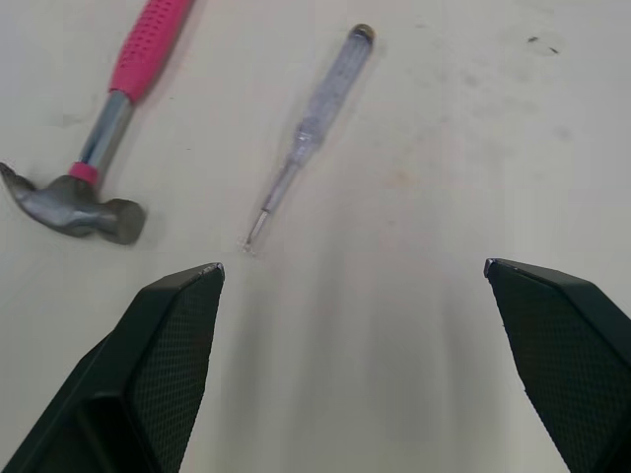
Measure how far the hammer located at (108, 129) and the point at (572, 361) are from each other. Reply in plain English. Answer: 8.0 inches or so.
In this image, is the hammer located at (108, 129) over 20 inches away from the camera? (Y/N) Answer: N
What depth would a depth sensor at the camera report for the point at (572, 361)? Reply in plain English. Answer: It's roughly 2.7 inches from the lens.
What's the depth to the point at (261, 168)? Reply in plain English. Answer: Somewhere near 6.9 inches.
Checking: how far is the point at (334, 167) from my camera right now? Reply in plain English. Answer: 6.8 inches.
So is the point at (315, 111) further from the camera than 20 inches, would you say? (Y/N) Answer: N
Depth ordering question: the point at (316, 219) in front of the point at (589, 292) relative to the camera? (Y/N) Answer: N
How far into the scene is the point at (64, 194), counting from the camera? Reply in plain English. Answer: Maybe 6.7 inches.
